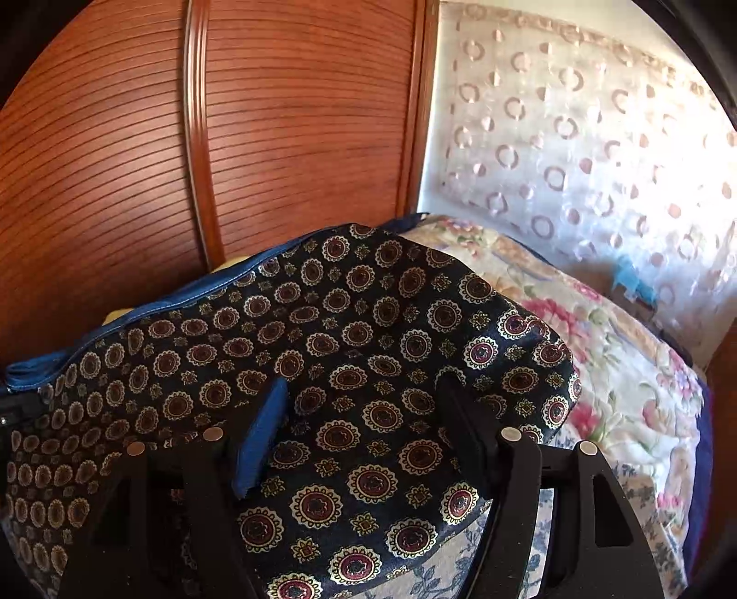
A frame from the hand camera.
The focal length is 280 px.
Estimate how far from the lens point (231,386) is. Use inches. approximately 5.3 inches
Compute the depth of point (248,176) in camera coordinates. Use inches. approximately 21.3 inches
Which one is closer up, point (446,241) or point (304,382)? point (304,382)
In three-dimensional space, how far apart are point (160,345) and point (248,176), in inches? approximately 20.4 inches
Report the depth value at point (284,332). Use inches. approximately 6.5 inches
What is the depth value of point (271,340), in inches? approximately 6.3 inches
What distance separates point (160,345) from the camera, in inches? approximately 5.6 inches
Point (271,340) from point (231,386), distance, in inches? approximately 1.5 inches
